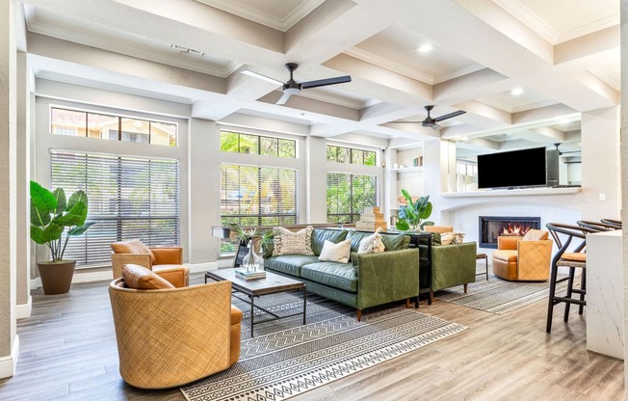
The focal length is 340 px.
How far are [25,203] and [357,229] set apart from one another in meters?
4.42

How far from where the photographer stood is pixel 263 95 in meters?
5.39

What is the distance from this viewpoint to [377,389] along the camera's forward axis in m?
2.40

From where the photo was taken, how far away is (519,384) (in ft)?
8.13

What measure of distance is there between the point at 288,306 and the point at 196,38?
10.6 feet

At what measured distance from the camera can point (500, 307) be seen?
14.2 ft

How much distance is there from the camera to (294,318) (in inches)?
153

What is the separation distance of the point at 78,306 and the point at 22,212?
135 cm

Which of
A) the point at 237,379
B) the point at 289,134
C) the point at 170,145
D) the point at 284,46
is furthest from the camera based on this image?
the point at 289,134

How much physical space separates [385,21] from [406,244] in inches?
101

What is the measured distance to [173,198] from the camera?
664cm

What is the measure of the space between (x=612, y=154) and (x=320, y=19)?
5.62 metres

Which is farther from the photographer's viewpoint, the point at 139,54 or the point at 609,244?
the point at 139,54

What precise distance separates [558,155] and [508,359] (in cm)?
539

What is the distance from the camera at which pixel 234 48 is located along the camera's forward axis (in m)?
3.73

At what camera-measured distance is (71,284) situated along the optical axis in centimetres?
547

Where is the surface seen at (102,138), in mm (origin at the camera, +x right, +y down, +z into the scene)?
(-3640, -1070, 5930)

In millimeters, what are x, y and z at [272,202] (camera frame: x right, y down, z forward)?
(-965, 55, 7934)

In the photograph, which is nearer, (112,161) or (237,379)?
(237,379)

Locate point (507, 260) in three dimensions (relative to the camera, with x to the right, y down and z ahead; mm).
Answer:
(3255, 1015, 5805)

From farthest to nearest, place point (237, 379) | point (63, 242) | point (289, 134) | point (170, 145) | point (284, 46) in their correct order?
point (289, 134)
point (170, 145)
point (63, 242)
point (284, 46)
point (237, 379)

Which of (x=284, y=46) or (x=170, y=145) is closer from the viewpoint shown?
(x=284, y=46)

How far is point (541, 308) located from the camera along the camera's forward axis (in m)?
4.23
